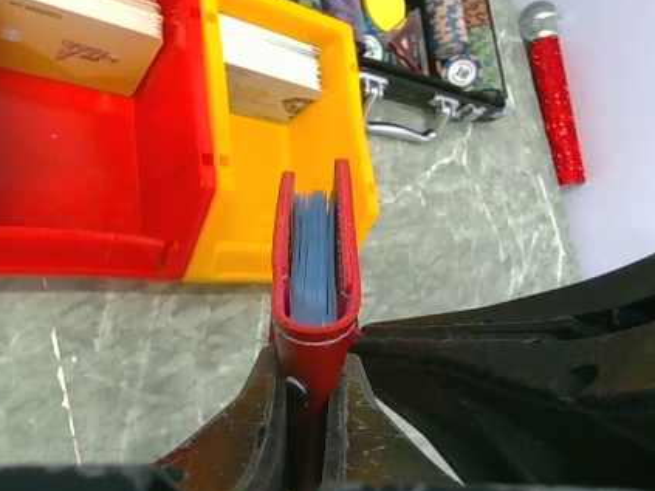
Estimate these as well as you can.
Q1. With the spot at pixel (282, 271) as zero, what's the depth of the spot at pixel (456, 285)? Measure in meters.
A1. About 0.441 metres.

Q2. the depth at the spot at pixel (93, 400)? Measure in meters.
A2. About 0.340 metres.

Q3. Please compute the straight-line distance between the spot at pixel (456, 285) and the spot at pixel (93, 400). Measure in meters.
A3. About 0.343 metres.

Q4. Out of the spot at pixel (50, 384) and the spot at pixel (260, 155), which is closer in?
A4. The spot at pixel (50, 384).

